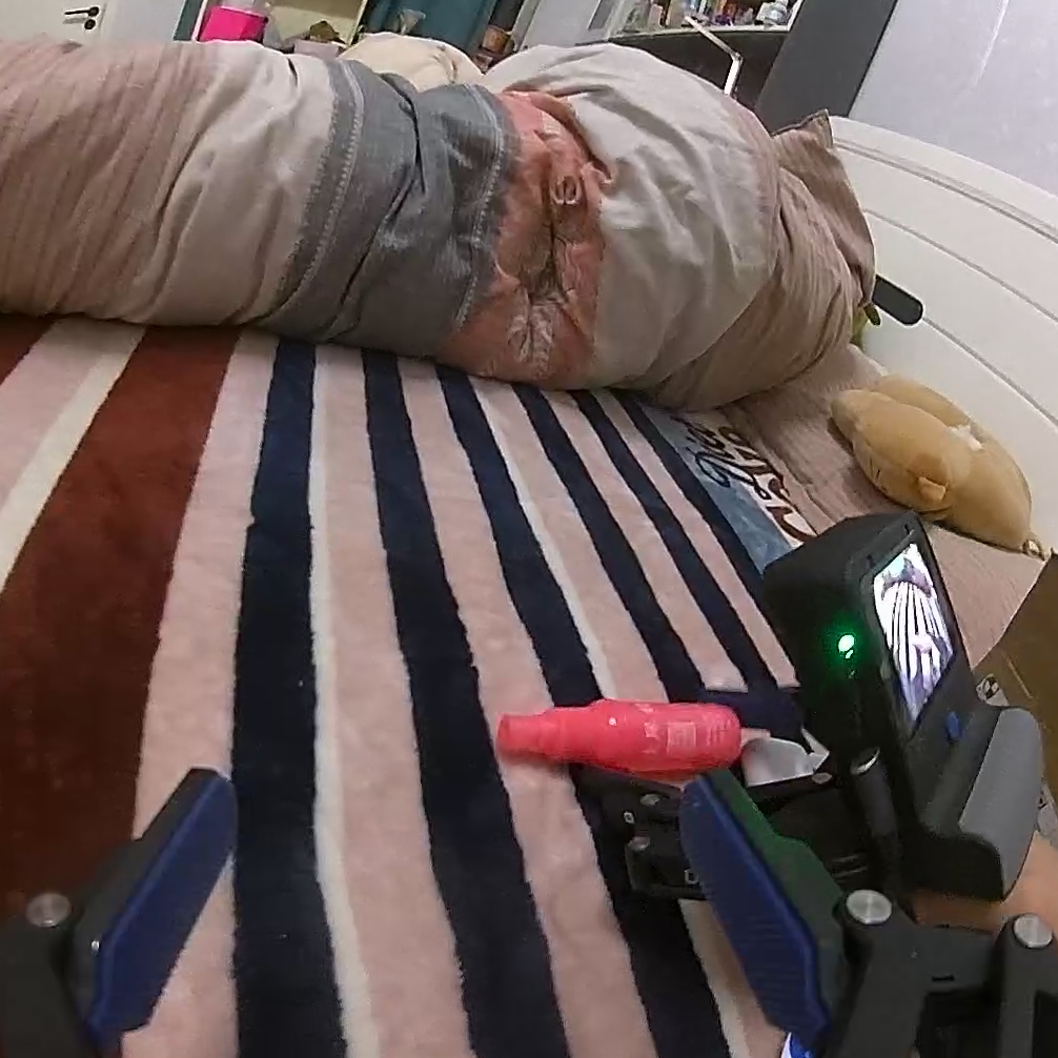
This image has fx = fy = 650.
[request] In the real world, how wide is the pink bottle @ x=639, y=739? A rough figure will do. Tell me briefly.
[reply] Close to 29 millimeters.
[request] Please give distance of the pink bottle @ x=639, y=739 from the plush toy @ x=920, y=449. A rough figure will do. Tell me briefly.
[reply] The distance is about 457 millimeters.
